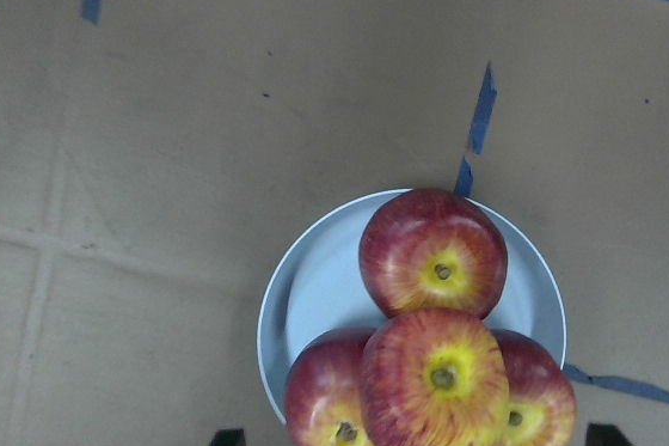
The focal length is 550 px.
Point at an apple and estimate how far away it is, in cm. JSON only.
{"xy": [431, 250], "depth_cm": 26.8}
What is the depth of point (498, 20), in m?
0.32
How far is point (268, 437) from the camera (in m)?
0.35
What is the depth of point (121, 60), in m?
0.32
